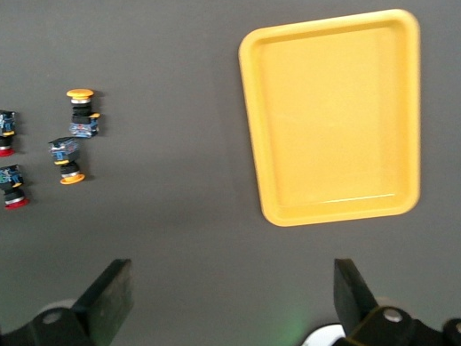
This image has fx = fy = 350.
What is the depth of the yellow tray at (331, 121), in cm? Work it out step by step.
True span ~ 33.5 cm
Edges: (325, 19), (353, 218)
Apparent span = sqrt((353 - 325)**2 + (218 - 19)**2) = 201 px
Distance from the camera = focal length * true span / apparent span = 350 * 33.5 / 201 = 58.3 cm
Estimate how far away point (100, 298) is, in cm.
11.9
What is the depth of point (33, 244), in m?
0.69
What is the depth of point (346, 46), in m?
0.54
